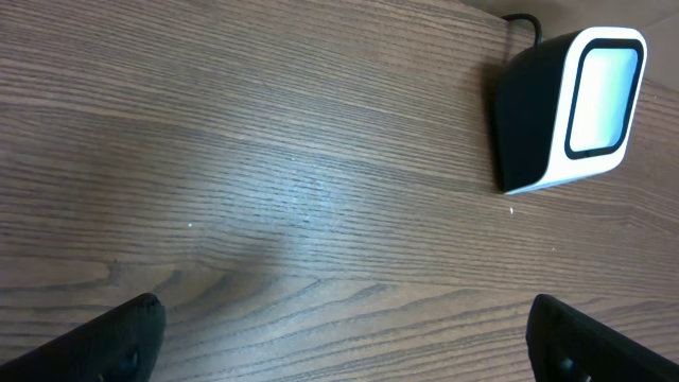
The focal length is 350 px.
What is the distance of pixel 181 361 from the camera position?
0.698ft

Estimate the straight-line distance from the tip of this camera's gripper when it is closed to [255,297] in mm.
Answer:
152

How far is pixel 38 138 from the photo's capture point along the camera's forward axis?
0.634 ft

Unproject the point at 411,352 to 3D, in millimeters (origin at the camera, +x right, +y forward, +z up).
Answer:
(55, 271, -127)

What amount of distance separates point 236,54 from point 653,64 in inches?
17.67

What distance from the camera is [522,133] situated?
27.4 centimetres

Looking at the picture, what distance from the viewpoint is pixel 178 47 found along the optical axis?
0.22 m

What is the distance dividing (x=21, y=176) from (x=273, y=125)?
145 mm

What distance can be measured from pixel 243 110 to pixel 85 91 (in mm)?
92

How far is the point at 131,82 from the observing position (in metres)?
0.21

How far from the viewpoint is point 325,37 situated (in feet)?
0.86

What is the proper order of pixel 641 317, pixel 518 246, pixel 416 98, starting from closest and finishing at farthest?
pixel 416 98 < pixel 518 246 < pixel 641 317

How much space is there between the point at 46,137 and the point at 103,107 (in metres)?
0.03

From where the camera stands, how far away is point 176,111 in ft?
0.72

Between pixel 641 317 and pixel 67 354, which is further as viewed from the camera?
pixel 641 317

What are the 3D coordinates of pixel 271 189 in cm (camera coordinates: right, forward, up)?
(-4.8, 23.9, 0.2)

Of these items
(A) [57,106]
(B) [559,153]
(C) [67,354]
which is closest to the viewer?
(C) [67,354]

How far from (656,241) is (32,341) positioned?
0.57 metres

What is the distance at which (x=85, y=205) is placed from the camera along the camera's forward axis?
199 millimetres

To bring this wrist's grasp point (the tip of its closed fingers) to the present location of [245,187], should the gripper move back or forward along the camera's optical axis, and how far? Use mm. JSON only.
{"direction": "forward", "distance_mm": 138}

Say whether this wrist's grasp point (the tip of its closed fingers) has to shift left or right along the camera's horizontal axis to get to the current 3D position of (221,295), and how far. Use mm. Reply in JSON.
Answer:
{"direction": "left", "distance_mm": 77}

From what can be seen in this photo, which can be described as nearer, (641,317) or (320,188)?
(320,188)

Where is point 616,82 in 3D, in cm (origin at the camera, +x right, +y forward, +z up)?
(20.4, 25.2, 8.1)

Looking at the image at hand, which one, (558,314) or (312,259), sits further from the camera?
(312,259)

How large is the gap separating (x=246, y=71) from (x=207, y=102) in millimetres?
35

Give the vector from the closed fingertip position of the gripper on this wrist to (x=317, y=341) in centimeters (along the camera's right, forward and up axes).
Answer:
(-1.5, 14.9, -7.3)

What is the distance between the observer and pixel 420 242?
28.0 centimetres
